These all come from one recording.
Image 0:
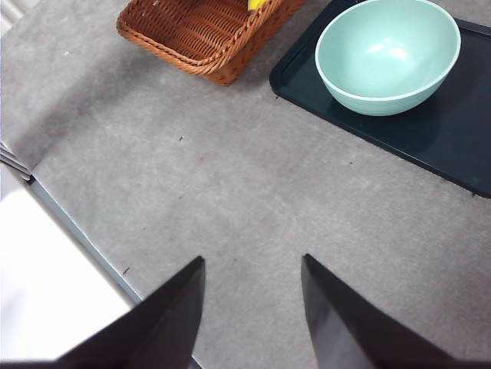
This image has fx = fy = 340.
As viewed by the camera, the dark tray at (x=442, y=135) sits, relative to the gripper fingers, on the right.
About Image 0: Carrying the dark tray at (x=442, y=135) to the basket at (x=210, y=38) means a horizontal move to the left in the frame.
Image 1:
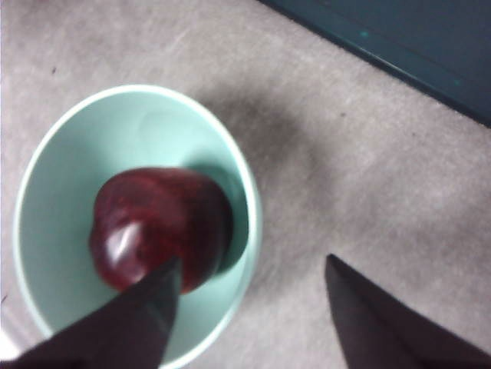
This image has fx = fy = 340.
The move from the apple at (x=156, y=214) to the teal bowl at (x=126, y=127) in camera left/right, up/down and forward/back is 0.020 m left, 0.040 m up and 0.024 m forward.
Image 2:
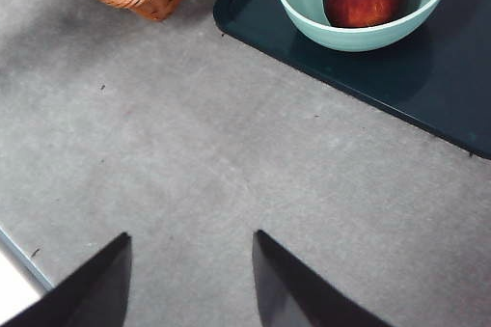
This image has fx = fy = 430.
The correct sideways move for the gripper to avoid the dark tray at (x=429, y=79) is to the left.
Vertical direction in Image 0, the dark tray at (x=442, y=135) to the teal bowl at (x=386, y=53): up.
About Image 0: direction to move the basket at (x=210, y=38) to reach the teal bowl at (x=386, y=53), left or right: right
